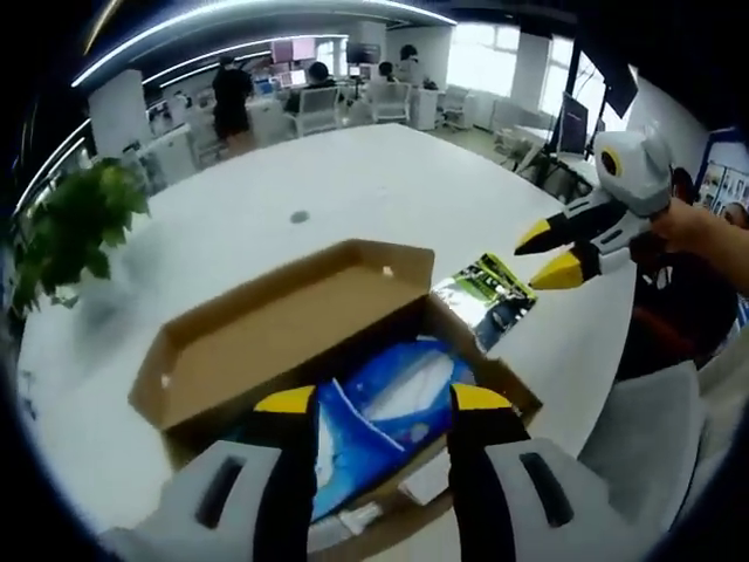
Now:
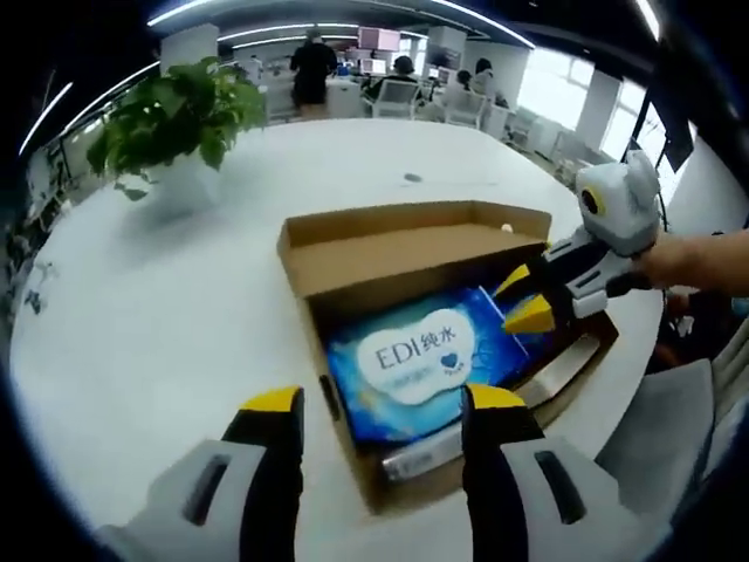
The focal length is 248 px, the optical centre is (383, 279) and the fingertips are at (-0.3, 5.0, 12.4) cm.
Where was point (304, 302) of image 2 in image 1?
[165, 435]
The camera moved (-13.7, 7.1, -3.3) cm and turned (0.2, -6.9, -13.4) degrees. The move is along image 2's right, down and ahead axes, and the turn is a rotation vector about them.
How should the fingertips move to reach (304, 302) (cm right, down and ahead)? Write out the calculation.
Same point in image 1: (165, 435)
Lens distortion: too large to triangulate
Depth ≈ 17.0 cm
Right of the camera ≈ -5.6 cm
Down from the camera ≈ 1.7 cm
Offset = (right, down, depth) − fingertips = (-5.6, 1.7, 17.0) − (-0.3, 5.0, 12.4) = (-5.3, -3.3, 4.6) cm
Would the fingertips close on that exact spot? no
